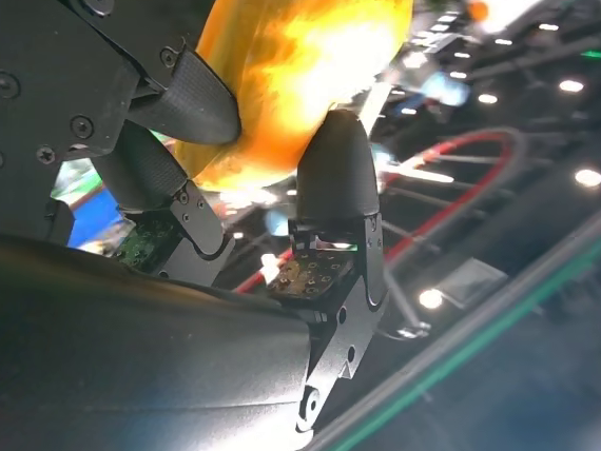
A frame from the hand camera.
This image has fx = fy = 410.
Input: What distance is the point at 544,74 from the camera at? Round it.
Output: Approximately 454 centimetres.
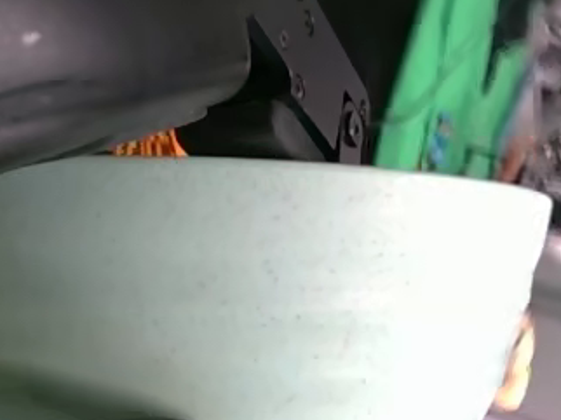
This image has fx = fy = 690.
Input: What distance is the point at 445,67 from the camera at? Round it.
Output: Approximately 93 centimetres.
